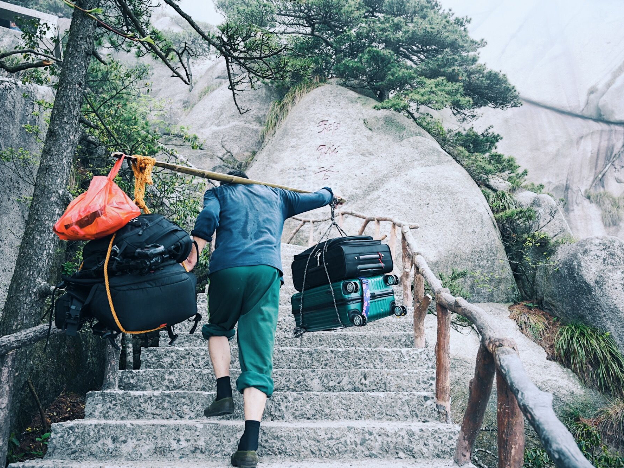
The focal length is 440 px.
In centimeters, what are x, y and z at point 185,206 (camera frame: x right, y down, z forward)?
(-164, -36, 579)

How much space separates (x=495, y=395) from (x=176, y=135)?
8047mm

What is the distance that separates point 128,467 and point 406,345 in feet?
8.71

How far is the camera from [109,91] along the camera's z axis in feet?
29.9

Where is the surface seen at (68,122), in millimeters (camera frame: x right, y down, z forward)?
(-1979, -901, 3639)

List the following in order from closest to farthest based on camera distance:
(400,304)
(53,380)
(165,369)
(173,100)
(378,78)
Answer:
(165,369), (53,380), (400,304), (378,78), (173,100)

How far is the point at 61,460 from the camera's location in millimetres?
2734

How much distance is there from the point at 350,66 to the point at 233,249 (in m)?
9.48

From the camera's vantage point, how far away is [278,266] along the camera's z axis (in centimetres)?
294

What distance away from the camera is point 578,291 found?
27.3 feet

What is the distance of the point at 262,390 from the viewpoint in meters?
2.58

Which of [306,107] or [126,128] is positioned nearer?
[126,128]

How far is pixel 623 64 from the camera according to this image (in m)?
18.7

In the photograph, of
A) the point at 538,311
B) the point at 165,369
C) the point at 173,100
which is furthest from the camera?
the point at 173,100

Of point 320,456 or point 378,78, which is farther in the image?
point 378,78

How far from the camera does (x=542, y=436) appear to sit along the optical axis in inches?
56.3

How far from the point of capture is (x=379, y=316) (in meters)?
3.37

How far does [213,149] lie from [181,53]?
367 inches

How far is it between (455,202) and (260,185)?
24.3ft

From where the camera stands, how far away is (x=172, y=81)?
65.7 feet

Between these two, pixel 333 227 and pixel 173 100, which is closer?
pixel 333 227

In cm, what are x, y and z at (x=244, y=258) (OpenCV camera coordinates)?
(-43, 16, 281)

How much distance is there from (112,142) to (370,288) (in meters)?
3.81
